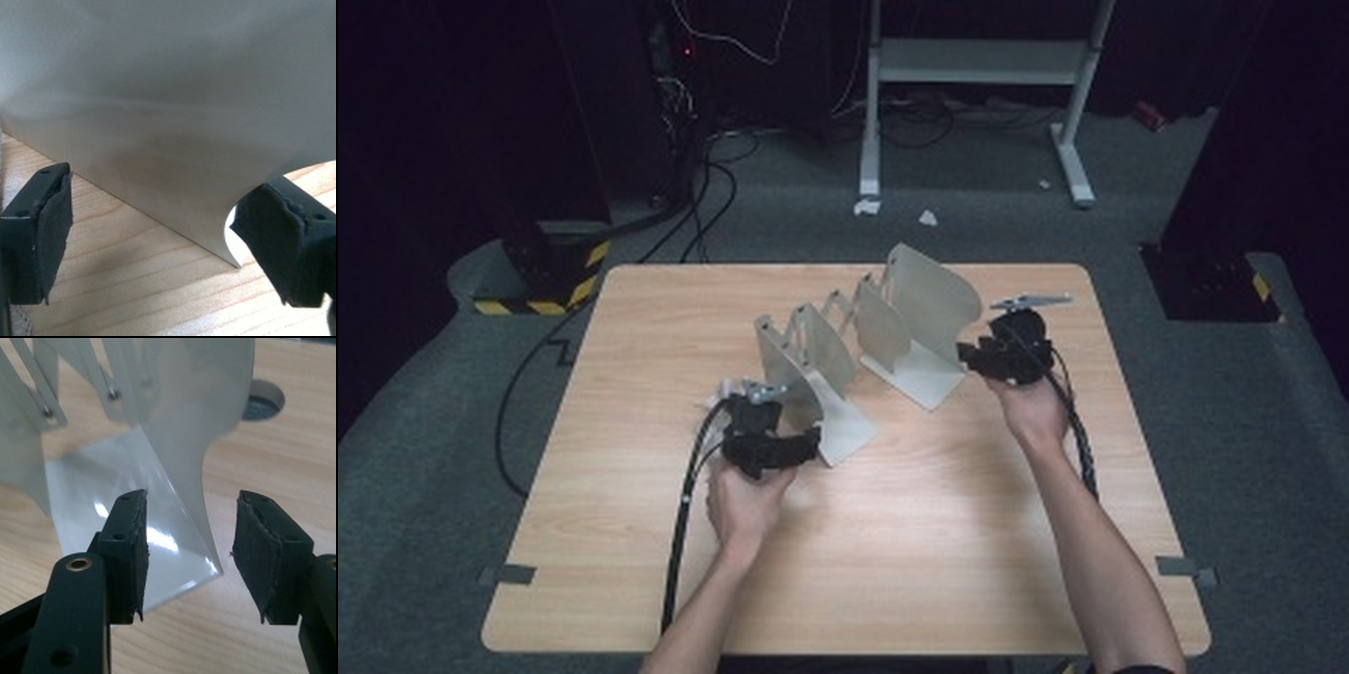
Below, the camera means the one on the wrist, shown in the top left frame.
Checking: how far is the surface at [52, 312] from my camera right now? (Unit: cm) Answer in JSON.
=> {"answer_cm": 11.8}
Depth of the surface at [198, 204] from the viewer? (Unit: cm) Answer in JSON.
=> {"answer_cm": 10.3}
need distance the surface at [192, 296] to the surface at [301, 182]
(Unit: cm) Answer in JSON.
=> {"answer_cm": 9.4}
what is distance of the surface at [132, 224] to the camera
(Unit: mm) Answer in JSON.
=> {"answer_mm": 145}
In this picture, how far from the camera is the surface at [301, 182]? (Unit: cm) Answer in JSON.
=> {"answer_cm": 18.5}
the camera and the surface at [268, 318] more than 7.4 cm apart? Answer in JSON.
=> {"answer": true}
